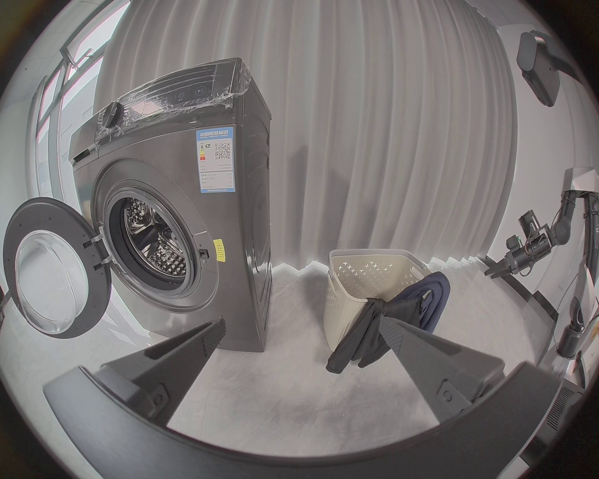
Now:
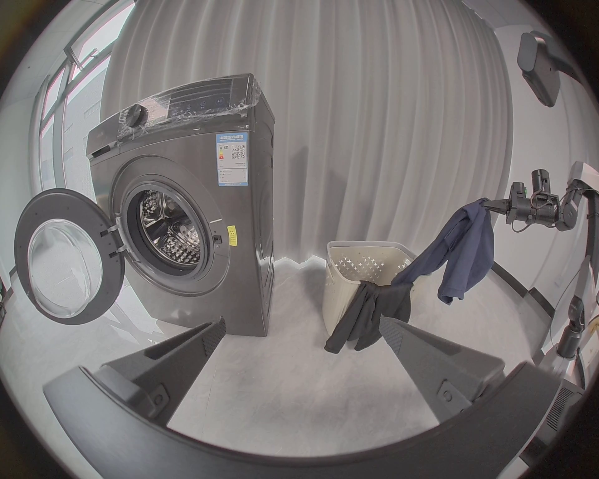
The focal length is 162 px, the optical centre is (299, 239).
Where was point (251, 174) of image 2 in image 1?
[239, 178]
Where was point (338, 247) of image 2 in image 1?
[340, 256]
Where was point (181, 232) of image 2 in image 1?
[172, 239]
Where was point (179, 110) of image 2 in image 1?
[156, 104]
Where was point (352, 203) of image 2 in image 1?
[355, 206]
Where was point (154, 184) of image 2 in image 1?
[133, 191]
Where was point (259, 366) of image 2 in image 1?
[256, 384]
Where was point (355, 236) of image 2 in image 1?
[358, 240]
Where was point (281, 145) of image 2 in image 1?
[279, 144]
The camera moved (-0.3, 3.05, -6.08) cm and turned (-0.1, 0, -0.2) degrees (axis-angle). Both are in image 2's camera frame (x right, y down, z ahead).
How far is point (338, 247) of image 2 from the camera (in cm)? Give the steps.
Same point in image 1: (340, 256)
Lens distortion: small
Without the rotation = (340, 256) rotated by (0.1, 0, 0.2) degrees = (340, 256)
Disparity in y = 256 - 247 = 9 px, too small to triangulate
Estimated depth: about 67.0 cm
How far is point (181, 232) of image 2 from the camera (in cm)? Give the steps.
Same point in image 1: (172, 239)
Lens distortion: too large to triangulate
Estimated depth: about 67.9 cm
